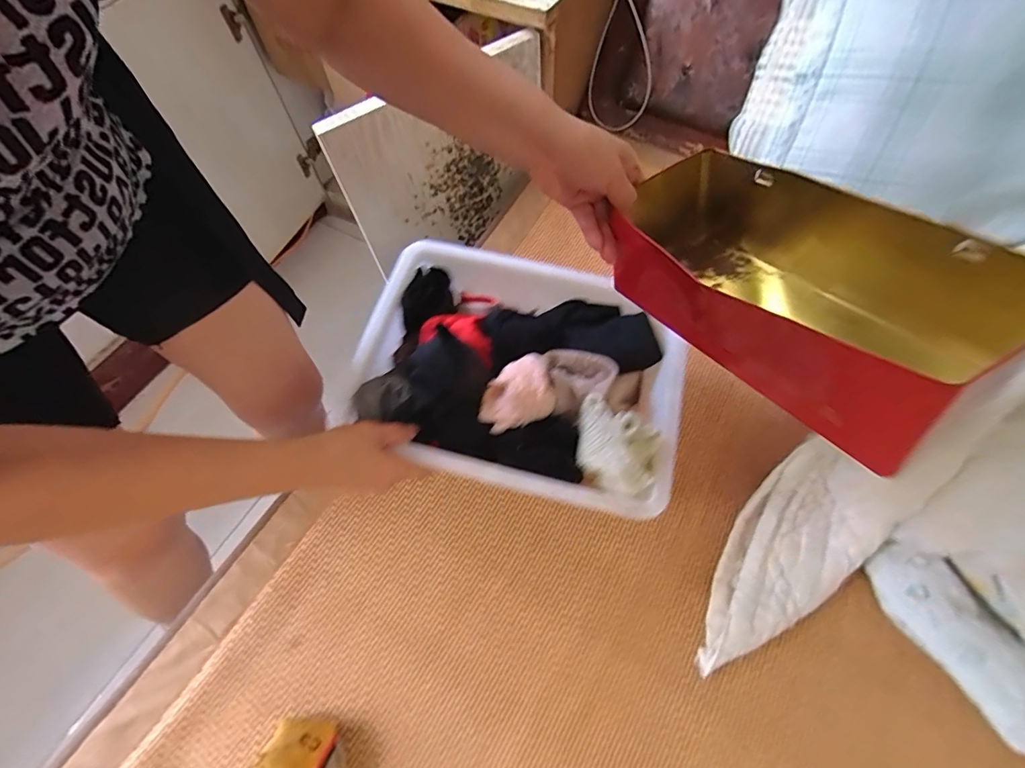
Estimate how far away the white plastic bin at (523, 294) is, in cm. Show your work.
Opposite edges: (361, 335), (681, 415)
True span ≈ 38.4 cm
Apparent span = √((681 - 361)² + (415 - 335)²) = 330 px
Focal length ≈ 470 px
Distance = focal length × true span / apparent span = 470 × 38.4 / 330 = 54.7 cm
